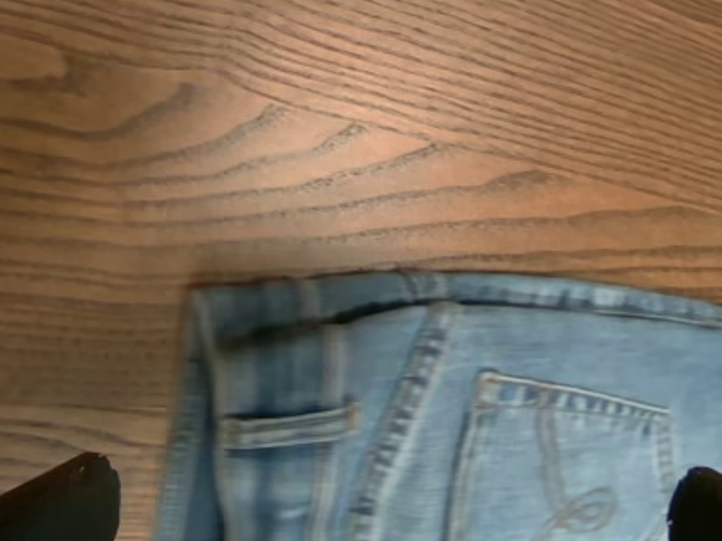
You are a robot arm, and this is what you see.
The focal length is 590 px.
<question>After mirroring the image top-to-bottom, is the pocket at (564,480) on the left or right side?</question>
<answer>right</answer>
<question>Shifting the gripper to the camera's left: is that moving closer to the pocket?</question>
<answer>no</answer>
